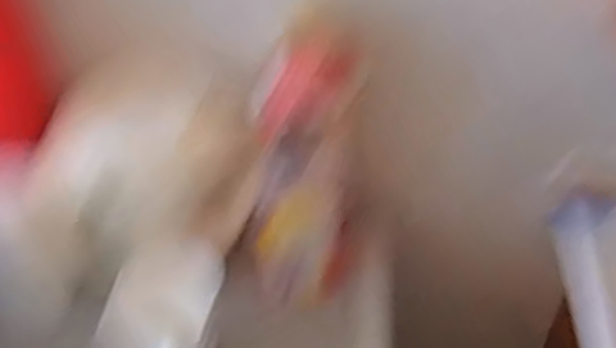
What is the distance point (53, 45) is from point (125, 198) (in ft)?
0.461

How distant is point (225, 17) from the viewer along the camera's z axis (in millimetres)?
642

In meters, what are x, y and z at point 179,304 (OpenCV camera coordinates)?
(-0.103, 0.105, 0.591)

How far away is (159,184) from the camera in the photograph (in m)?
0.602

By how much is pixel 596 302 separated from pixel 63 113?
0.476 meters

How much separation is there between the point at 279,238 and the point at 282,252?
1.6 centimetres

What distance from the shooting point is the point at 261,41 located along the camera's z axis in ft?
2.128

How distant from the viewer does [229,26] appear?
0.645 metres

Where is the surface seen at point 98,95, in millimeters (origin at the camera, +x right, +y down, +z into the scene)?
(-172, -64, 610)

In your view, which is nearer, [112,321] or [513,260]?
[112,321]

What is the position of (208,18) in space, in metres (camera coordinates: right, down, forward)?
(-0.086, -0.135, 0.642)

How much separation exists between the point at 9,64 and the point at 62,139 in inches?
2.86

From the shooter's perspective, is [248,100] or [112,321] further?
[248,100]

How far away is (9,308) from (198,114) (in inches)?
9.84

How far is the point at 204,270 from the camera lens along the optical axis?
60.6 centimetres

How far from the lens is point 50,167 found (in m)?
0.631

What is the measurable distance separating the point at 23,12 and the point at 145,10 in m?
0.097

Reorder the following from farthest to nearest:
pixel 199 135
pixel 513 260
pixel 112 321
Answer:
1. pixel 513 260
2. pixel 199 135
3. pixel 112 321

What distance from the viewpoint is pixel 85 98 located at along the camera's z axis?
24.35 inches

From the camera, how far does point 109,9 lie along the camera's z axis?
625 mm

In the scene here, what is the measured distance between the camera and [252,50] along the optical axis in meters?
0.650

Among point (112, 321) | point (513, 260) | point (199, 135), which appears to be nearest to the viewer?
point (112, 321)
